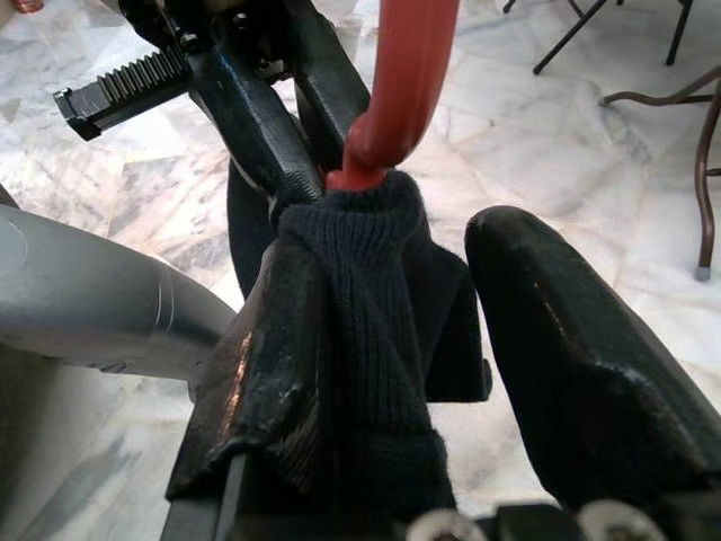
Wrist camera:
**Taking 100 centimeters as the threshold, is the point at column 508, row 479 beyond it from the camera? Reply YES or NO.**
NO.

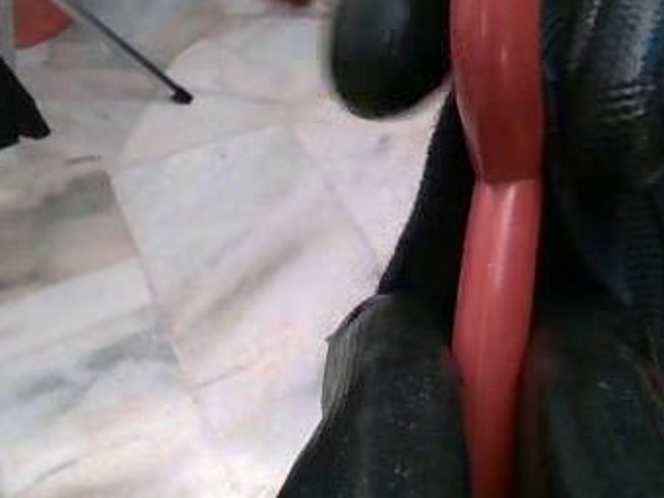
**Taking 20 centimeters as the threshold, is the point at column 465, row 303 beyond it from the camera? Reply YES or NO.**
NO.

